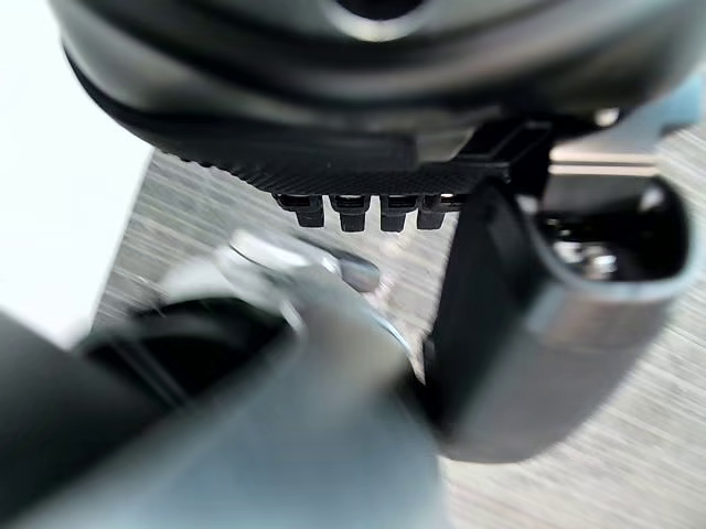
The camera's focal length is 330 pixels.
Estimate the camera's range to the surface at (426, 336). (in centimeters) The scene depth at the surface at (426, 336) is 8.6 cm.
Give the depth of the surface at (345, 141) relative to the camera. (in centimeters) Measured from the camera, the surface at (345, 141) is 5.2 cm away.
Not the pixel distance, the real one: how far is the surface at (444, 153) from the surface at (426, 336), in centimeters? The 3D distance between the surface at (444, 153) and the surface at (426, 336) comes to 4.8 cm.
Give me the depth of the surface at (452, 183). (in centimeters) The surface at (452, 183) has a depth from the camera of 6.7 cm.
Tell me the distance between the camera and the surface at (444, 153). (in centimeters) The distance from the camera to the surface at (444, 153) is 5.5 cm.
